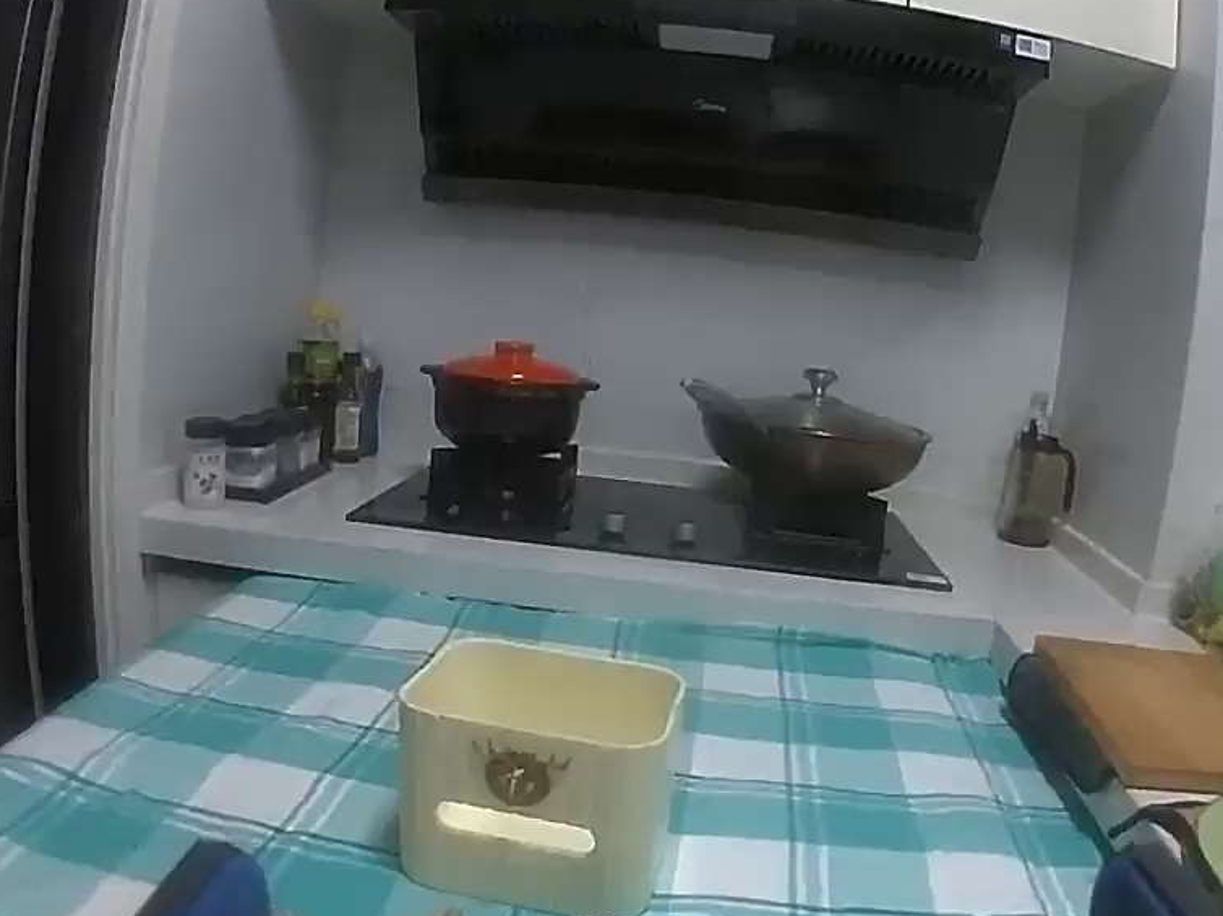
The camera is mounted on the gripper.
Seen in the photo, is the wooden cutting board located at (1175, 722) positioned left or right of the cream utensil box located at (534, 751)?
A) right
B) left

A

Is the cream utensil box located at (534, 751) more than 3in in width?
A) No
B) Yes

B

